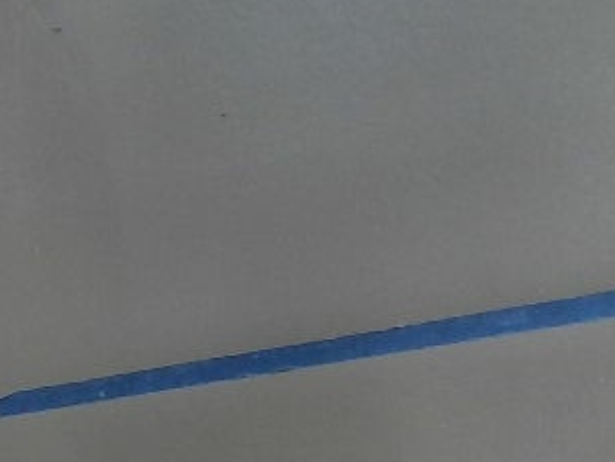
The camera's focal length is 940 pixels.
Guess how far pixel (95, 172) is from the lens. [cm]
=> 39.8 cm
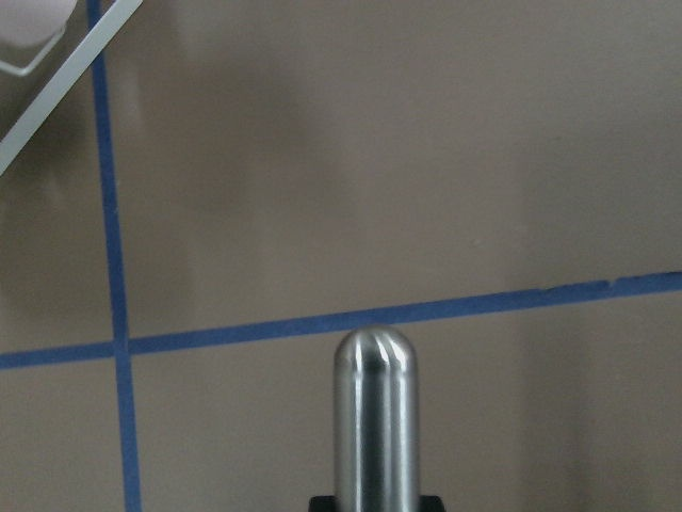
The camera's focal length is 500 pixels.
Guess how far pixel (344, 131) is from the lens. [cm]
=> 28.9 cm
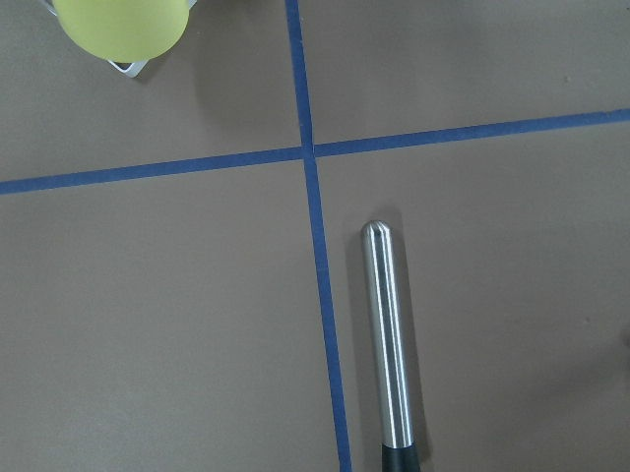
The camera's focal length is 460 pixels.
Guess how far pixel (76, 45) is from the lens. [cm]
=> 35.0 cm
